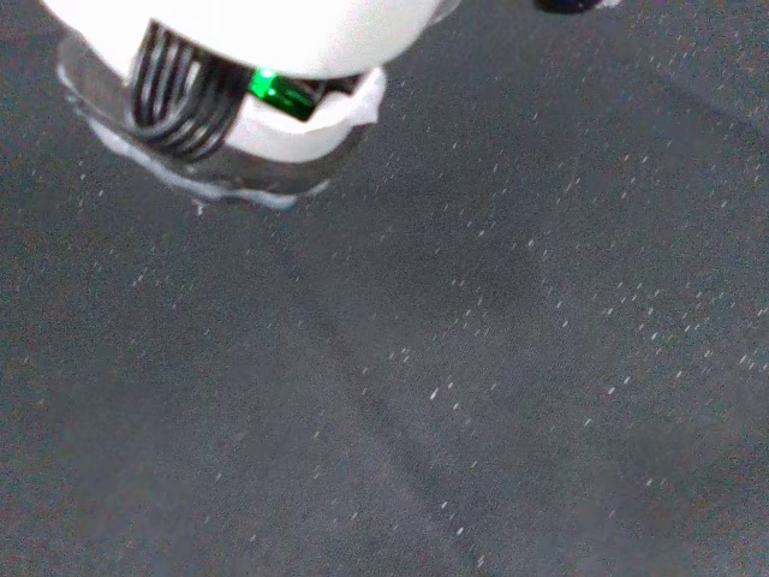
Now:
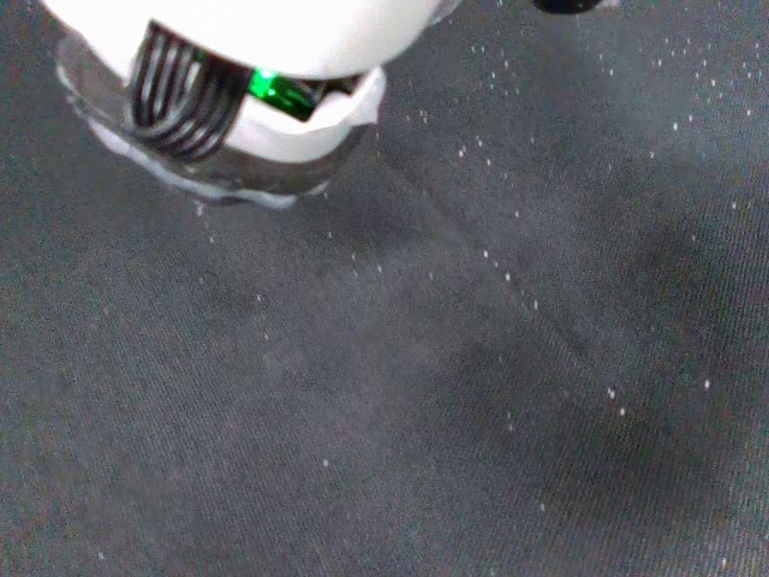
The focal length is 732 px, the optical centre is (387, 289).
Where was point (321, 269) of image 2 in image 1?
[310, 512]
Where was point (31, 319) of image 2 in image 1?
[70, 545]
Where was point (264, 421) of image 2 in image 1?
out of view
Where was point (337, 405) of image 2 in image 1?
out of view
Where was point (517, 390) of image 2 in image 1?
out of view
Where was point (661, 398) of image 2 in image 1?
out of view
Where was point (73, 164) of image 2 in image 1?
[114, 384]
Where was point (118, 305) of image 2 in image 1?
[141, 537]
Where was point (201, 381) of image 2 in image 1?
out of view
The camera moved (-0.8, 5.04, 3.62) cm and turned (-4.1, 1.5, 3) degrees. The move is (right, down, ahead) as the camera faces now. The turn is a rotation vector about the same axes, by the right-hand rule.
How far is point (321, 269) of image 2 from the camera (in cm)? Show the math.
Same point in image 1: (310, 512)
Lens distortion: small
Corrected for the turn = (310, 512) rotated by (4.1, -1.5, -3) degrees = (302, 461)
Shift in y = 461 - 269 = 192 px
Pixels from centre = 461 - 289 = 172 px
Depth = (focal length · move down - pixels from centre · move ahead) / shift = (732 · 5.04 - 172 · 3.62) / 192 = (3689.28 - 622.64) / 192 = 3066.64 / 192 = 16.0 cm
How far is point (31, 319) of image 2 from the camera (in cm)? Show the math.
Same point in image 1: (70, 545)
Lens distortion: small
Corrected for the turn = (70, 545) rotated by (4.1, -1.5, -3) degrees = (67, 506)
Shift in y = 506 - 319 = 187 px
Pixels from centre = 506 - 289 = 217 px
Depth = (focal length · move down - pixels from centre · move ahead) / shift = (732 · 5.04 - 217 · 3.62) / 187 = (3689.28 - 785.54) / 187 = 2903.74 / 187 = 15.5 cm
